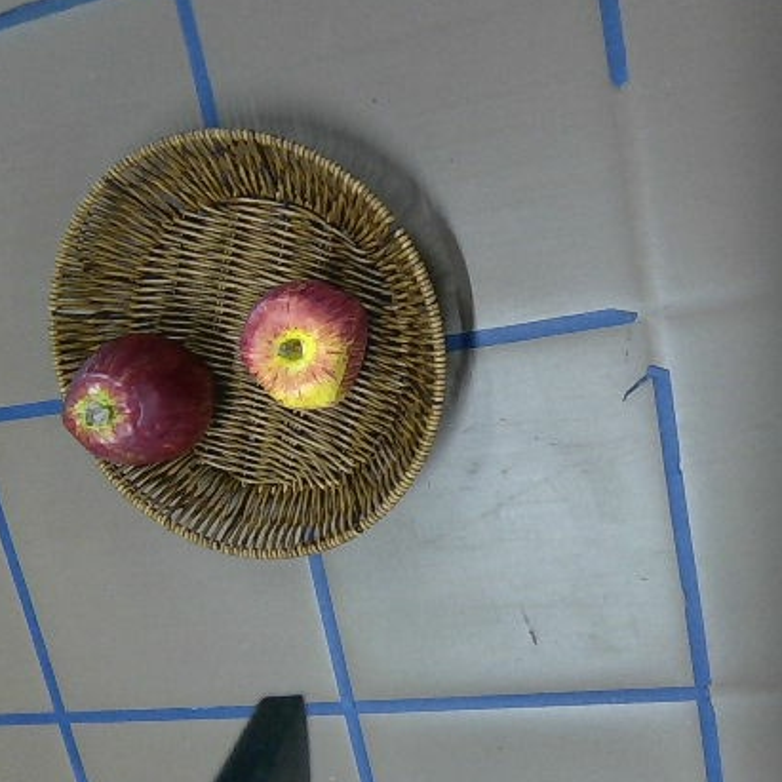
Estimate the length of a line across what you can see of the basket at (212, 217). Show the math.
Real size ≈ 25.1 cm
Opposite edges: (152, 144), (349, 539)
Apparent size = √((349 − 152)² + (539 − 144)²) = 441 px
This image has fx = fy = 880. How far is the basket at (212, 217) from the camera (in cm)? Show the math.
Distance from the camera = focal length × real size ÷ apparent size = 880 × 25.1 ÷ 441 = 50.1 cm
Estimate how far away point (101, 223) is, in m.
0.515
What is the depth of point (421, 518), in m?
0.550
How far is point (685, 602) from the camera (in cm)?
52.5
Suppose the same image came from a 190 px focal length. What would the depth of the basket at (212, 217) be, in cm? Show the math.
Distance from the camera = focal length × real size ÷ apparent size = 190 × 25.1 ÷ 441 = 10.8 cm
